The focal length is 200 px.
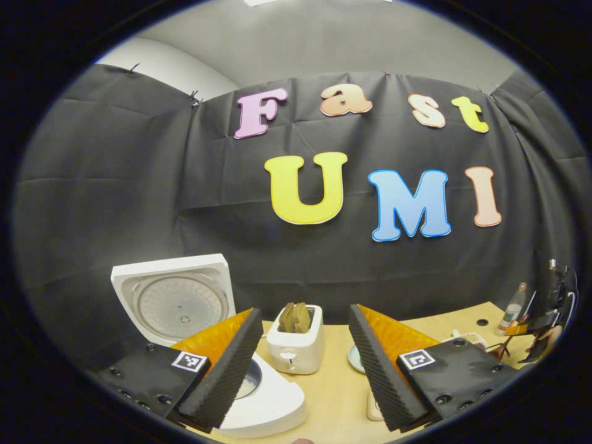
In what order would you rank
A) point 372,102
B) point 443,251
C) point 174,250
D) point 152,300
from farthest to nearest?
point 174,250 → point 372,102 → point 443,251 → point 152,300

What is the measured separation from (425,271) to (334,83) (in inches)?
45.48

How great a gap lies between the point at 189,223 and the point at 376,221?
3.040ft

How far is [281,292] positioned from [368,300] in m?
0.40

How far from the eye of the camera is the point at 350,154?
796 millimetres

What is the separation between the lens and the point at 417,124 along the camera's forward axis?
2.209 feet

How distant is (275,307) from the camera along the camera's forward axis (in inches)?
34.34

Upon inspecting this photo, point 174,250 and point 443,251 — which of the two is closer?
point 443,251

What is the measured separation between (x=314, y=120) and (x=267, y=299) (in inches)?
39.93

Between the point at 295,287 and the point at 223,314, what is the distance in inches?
18.67

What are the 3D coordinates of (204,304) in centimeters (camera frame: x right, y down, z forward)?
(-21.4, 21.5, 38.5)

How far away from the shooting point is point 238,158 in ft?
3.05

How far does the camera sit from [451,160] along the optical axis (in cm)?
61.2

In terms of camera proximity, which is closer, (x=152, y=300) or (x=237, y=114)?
(x=152, y=300)

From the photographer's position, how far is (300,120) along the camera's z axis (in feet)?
2.84

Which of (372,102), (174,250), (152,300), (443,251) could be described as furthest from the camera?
(174,250)

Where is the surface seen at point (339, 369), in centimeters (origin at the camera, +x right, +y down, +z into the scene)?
(12.7, 51.0, 42.7)

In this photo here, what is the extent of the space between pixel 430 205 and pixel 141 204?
129.7cm

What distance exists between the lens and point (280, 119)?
89.7 cm

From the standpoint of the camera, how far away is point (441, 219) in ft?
2.10

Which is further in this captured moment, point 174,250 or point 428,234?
point 174,250

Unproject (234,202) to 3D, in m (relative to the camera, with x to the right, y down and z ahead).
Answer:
(-0.298, -0.106, 0.908)

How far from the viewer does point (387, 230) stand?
0.73 m
